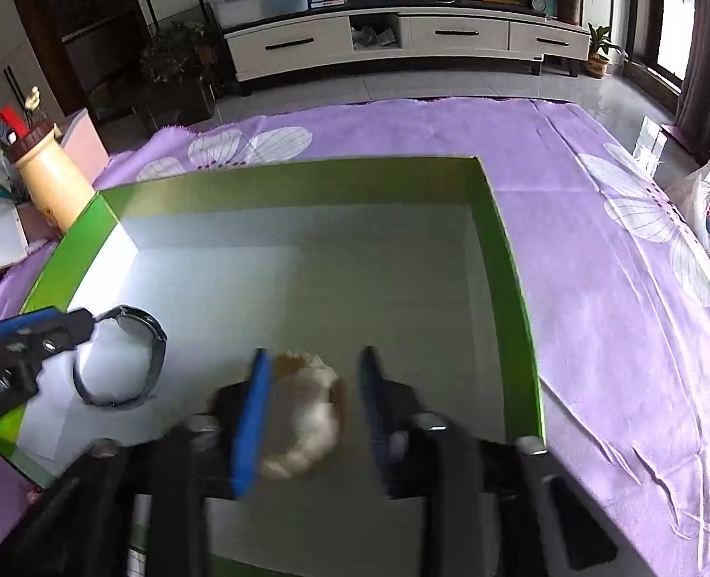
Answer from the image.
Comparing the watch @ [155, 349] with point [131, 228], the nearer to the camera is the watch @ [155, 349].
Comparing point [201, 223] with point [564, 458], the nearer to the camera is point [564, 458].
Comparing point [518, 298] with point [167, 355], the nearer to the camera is point [518, 298].
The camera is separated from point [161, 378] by 189 mm.
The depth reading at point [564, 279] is 210 mm.
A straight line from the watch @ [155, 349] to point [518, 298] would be 212 mm long.
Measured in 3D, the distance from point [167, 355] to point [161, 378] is 17 mm.
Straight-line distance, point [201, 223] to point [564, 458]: 281 mm.
